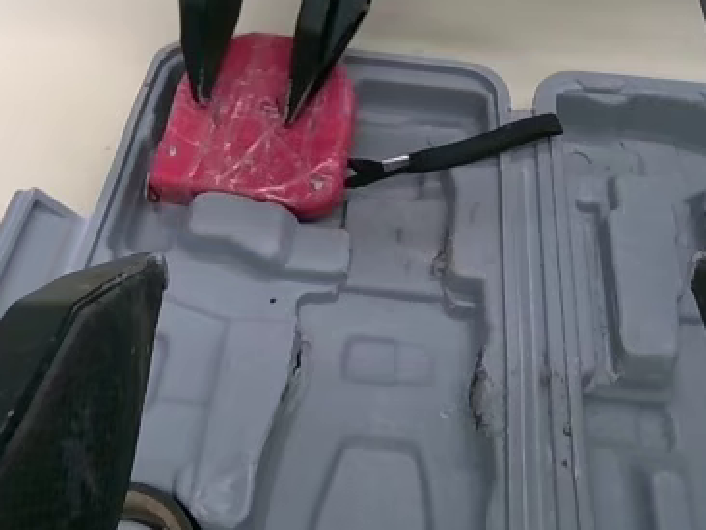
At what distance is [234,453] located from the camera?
0.185m

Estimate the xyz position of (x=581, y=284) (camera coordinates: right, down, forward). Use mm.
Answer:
(63, 5, 211)

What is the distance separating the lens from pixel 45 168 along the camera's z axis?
25.2 centimetres

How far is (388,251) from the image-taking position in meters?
0.228

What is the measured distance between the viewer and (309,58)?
0.697 ft

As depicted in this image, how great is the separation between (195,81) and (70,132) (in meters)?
0.064

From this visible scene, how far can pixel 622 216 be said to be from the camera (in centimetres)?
22.3

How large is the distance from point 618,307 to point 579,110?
7.6 cm

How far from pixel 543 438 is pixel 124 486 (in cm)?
12.3

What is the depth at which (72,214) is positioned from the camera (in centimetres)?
21.1

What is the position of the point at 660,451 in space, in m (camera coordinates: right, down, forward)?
(0.080, 0.048, 0.200)

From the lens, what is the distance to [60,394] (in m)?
0.069

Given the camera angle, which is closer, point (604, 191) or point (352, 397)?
point (352, 397)

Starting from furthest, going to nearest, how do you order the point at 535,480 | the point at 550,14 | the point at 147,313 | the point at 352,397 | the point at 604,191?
the point at 550,14, the point at 604,191, the point at 352,397, the point at 535,480, the point at 147,313

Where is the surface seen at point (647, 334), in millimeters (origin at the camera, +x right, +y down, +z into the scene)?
(78, 18, 203)

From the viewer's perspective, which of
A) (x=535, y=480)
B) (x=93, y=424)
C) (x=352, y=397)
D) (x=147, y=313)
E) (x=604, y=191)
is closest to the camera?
(x=93, y=424)

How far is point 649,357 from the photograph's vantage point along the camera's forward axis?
200mm

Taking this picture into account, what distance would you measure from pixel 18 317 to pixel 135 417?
2.2 centimetres

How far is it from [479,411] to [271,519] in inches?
2.24

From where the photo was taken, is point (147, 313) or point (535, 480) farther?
point (535, 480)

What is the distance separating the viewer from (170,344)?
0.210 meters

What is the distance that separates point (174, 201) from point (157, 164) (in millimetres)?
12
